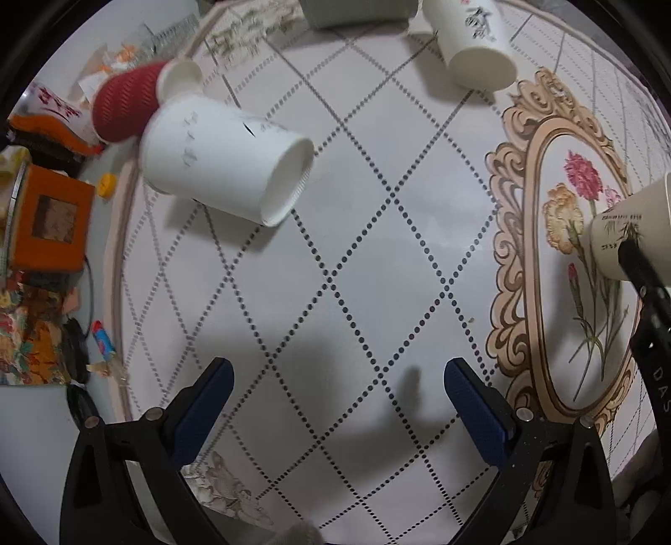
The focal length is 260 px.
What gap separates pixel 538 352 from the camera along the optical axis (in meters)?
0.13

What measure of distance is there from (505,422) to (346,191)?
0.14m

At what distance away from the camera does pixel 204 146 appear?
10.2 cm

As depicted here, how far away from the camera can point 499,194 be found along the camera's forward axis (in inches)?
5.30

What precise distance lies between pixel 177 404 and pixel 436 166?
0.592 feet

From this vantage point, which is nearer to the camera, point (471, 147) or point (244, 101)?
point (471, 147)

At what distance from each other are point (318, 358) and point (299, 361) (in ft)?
0.04

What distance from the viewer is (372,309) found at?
146 millimetres

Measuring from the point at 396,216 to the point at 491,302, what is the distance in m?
0.08

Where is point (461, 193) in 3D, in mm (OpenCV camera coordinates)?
(77, -55, 139)

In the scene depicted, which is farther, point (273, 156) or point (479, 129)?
point (479, 129)

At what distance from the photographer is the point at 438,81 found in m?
0.14

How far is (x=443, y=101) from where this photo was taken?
0.14 metres

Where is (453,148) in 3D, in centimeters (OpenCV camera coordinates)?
(7.7, -8.8, 14.0)

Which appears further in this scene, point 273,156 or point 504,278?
point 504,278

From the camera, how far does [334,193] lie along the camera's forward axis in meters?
0.15

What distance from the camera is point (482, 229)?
0.14 m
